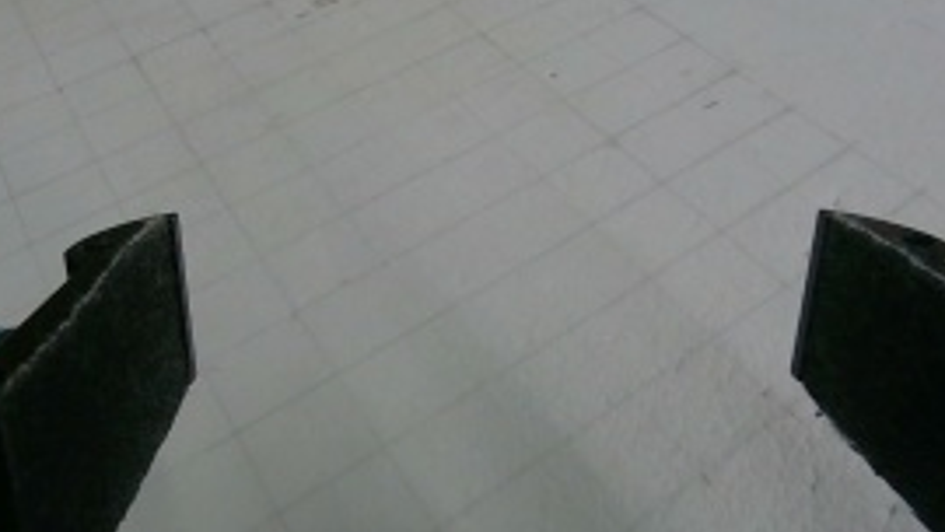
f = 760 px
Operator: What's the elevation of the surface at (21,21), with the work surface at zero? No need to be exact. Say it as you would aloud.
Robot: zero centimetres
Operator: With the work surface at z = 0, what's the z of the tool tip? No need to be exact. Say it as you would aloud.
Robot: six centimetres
